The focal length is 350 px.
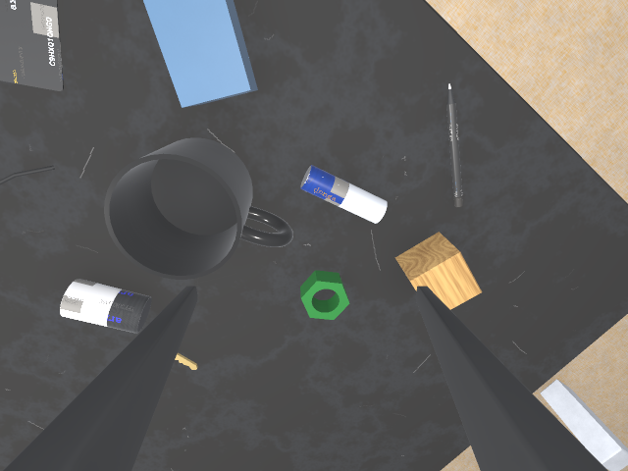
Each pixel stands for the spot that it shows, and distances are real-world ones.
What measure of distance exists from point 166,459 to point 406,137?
1.422 ft

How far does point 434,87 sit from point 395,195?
88 millimetres

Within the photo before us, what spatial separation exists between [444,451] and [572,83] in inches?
39.54

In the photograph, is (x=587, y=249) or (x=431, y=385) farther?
(x=431, y=385)

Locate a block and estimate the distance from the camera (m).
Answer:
(202,49), 0.203 m

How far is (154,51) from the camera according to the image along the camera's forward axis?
0.250 metres

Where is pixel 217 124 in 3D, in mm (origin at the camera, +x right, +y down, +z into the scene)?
(-74, -86, 272)

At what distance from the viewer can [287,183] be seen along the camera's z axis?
0.293 meters

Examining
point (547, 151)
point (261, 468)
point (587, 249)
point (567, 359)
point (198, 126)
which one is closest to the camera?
point (198, 126)

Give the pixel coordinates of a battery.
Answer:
(343,194)

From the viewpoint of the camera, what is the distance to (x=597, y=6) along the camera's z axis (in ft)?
2.899

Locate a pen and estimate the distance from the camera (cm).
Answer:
(454, 148), 28.4 cm

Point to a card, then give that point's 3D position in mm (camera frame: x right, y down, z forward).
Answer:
(30,43), at (-195, -132, 243)

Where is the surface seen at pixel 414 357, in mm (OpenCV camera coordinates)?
(106, 129, 373)

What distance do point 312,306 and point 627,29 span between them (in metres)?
1.165

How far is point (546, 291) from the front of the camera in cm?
35.3

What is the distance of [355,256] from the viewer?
0.323 m

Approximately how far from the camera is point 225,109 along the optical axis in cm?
26.8

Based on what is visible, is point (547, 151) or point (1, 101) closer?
point (1, 101)

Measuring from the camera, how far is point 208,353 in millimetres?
353

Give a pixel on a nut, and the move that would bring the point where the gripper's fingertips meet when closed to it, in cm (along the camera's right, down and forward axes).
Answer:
(327,305), offset (1.5, 4.2, 18.3)

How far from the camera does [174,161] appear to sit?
276 mm
